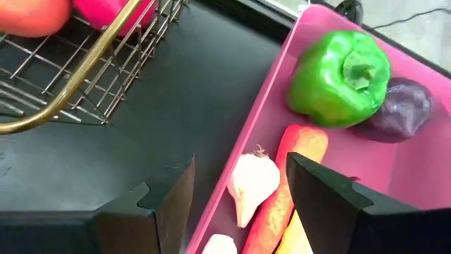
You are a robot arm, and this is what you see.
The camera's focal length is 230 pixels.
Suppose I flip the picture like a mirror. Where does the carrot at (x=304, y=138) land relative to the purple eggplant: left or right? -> right
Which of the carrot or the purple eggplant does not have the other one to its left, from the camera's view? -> the carrot
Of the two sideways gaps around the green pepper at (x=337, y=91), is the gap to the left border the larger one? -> yes
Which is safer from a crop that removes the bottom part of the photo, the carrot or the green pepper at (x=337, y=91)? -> the green pepper
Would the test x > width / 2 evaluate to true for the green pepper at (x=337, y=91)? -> yes
